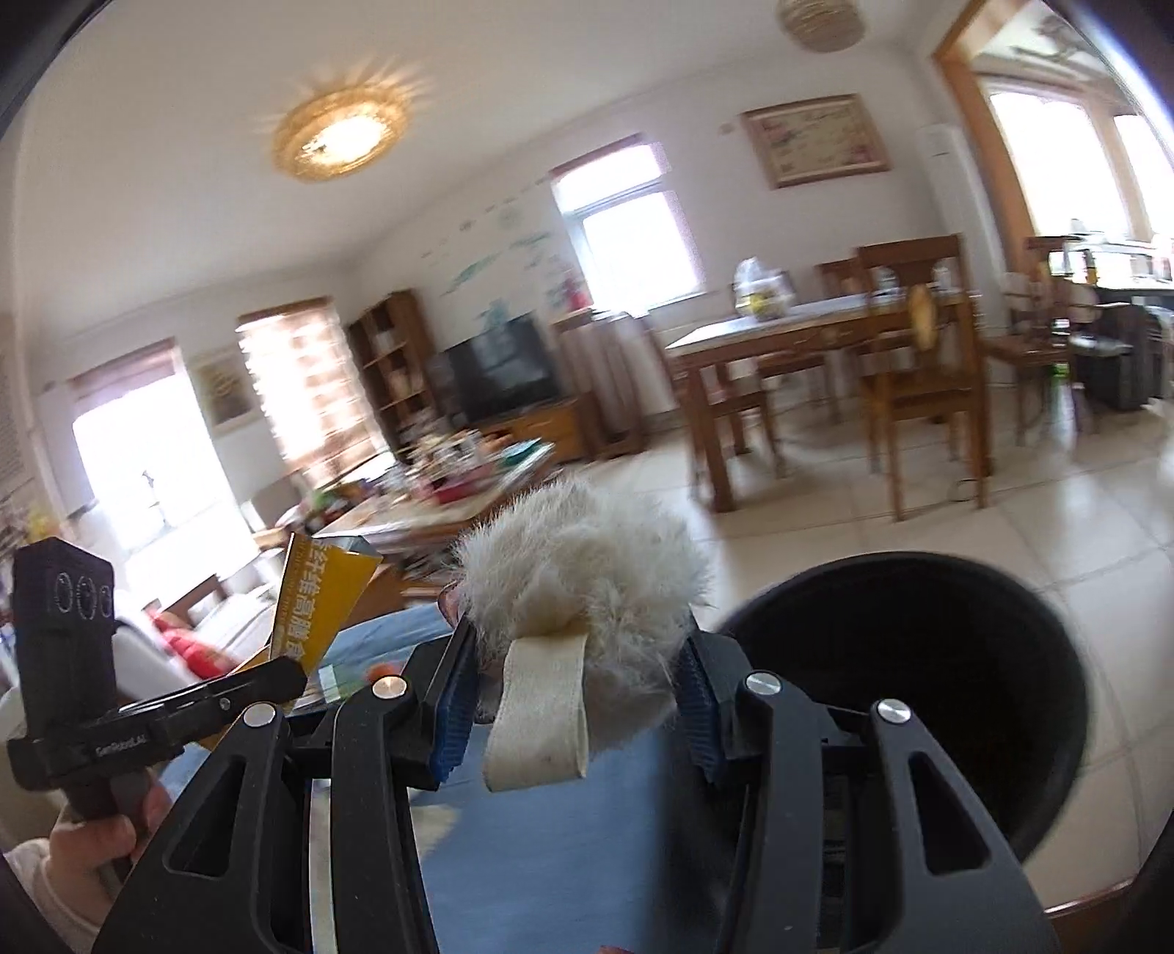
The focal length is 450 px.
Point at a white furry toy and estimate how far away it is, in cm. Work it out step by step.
Pixel: (588, 580)
Edges: (478, 643), (689, 612)
Span in the image = sqrt((689 - 478)^2 + (643 - 612)^2) = 213 px
True span: about 4.7 cm
Distance from the camera = focal length * true span / span in the image = 450 * 4.7 / 213 = 9.9 cm
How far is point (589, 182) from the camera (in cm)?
298.5
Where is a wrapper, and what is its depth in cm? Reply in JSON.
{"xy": [316, 602], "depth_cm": 18.9}
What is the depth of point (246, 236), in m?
2.461
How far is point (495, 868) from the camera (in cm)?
17.7
